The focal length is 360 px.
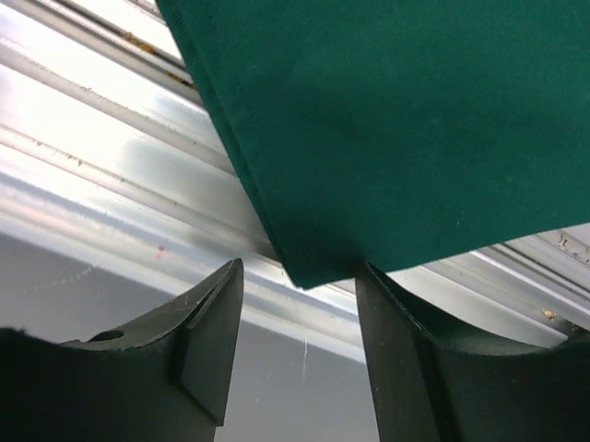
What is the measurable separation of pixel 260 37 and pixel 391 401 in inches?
4.19

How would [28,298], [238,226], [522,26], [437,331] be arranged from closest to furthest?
[437,331]
[522,26]
[238,226]
[28,298]

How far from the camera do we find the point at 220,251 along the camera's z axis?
15.7 cm

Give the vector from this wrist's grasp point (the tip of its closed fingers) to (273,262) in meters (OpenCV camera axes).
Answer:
(-0.011, -0.002, 0.011)

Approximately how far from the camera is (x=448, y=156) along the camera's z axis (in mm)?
126

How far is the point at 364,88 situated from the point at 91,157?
0.100 m

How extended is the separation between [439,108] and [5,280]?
200 millimetres

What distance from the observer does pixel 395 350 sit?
88 millimetres

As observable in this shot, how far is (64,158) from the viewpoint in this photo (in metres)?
0.132

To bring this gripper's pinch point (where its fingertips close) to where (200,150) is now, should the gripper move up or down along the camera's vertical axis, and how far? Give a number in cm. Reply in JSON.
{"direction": "up", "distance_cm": 4.5}

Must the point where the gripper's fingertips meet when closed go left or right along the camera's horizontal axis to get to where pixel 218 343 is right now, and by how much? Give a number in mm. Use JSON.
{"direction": "left", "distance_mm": 23}

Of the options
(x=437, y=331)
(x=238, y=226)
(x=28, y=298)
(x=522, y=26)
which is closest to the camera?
(x=437, y=331)

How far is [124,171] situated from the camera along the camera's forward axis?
135mm

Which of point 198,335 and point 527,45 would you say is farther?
point 527,45

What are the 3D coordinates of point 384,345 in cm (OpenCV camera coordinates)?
(2.3, 3.3, 9.9)

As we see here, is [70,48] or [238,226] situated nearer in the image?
[70,48]

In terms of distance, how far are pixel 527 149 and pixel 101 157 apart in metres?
0.152

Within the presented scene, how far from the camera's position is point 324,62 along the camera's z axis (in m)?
0.109

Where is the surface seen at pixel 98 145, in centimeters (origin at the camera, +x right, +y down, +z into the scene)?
(-7.3, -2.9, 12.9)

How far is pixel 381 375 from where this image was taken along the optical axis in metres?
0.103

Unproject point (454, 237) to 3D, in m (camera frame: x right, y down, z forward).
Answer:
(0.062, 0.004, 0.147)

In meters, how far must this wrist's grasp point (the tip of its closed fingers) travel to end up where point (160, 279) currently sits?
0.066

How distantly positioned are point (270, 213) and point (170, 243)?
1.88 inches

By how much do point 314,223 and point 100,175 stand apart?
8.4cm

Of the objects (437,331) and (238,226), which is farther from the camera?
(238,226)

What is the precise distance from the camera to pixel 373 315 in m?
0.113

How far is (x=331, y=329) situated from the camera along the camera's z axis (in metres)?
0.186
